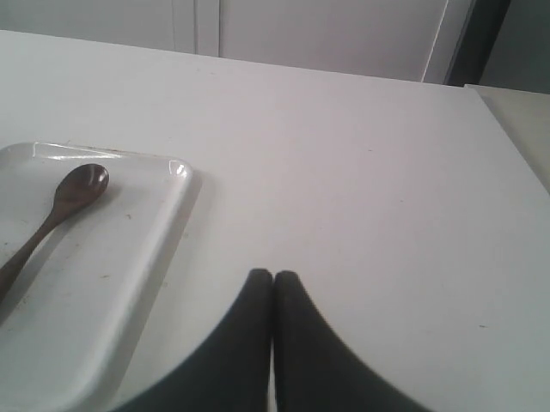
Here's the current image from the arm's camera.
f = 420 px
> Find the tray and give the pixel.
(130, 257)
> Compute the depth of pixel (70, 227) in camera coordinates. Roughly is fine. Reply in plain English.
363 millimeters, roughly.
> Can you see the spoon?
yep
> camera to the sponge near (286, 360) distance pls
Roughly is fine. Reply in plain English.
No sponge in view, so I can't say.
